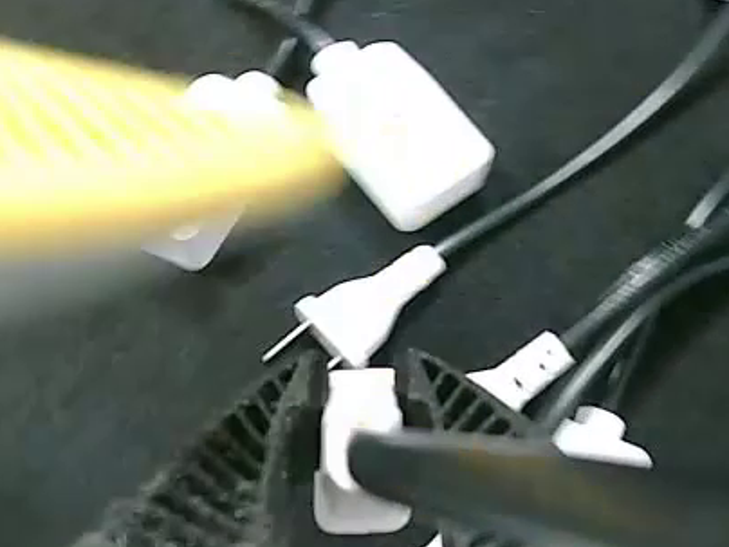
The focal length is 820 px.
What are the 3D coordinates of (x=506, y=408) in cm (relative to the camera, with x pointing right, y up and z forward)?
(1.9, -1.8, 11.0)

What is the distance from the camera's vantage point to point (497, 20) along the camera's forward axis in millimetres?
259

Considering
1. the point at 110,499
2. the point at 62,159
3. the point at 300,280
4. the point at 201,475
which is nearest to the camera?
the point at 62,159

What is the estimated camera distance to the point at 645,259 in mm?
226

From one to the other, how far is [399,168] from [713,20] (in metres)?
0.12

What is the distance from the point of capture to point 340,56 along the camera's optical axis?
234 millimetres

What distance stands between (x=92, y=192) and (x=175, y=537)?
0.04 meters

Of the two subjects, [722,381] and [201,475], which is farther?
[722,381]

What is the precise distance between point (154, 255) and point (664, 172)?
5.85 inches

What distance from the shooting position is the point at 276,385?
122 mm

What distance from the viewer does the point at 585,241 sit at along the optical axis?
229mm

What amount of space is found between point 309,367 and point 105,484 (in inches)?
4.16

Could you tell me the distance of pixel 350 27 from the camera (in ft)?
0.85

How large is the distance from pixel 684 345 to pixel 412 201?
8.3 centimetres

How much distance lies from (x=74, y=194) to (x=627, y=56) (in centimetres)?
21.8

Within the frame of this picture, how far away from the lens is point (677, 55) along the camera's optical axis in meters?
0.25

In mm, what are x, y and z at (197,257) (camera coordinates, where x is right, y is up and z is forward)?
(-45, 4, 225)

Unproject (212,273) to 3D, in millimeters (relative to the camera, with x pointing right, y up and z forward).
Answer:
(-42, 0, 229)

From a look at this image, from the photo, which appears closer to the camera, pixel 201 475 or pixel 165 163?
pixel 165 163

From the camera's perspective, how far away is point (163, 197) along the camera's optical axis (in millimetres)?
79

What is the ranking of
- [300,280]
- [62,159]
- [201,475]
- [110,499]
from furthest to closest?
[300,280], [110,499], [201,475], [62,159]

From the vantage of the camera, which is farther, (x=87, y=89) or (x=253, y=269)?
(x=253, y=269)

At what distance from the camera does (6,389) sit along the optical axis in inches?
8.60
